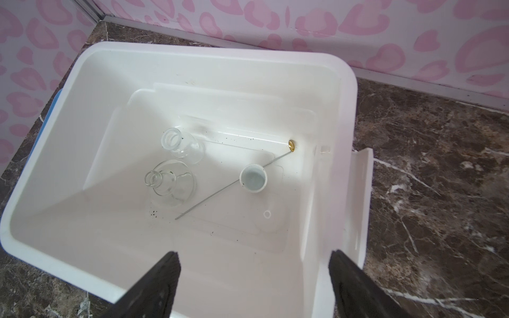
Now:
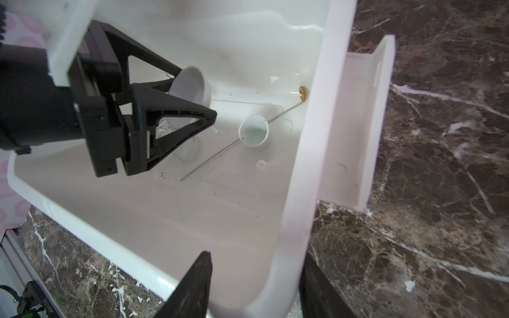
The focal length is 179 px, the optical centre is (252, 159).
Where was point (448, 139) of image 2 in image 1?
[390, 196]
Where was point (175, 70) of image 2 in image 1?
moved
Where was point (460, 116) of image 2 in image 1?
[397, 180]
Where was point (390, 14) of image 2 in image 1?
hidden
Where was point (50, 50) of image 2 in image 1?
moved
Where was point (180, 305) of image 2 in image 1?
on the gripper
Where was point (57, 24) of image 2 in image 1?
moved
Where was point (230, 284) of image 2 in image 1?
out of view
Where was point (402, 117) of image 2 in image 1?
hidden
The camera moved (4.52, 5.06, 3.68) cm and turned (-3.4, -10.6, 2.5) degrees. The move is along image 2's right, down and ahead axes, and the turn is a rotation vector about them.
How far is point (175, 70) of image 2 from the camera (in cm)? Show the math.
Match in image 1: it moved, so can't triangulate
Depth: about 18.7 cm
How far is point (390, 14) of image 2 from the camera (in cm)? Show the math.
Match in image 1: hidden, so can't triangulate
Depth: about 24.7 cm
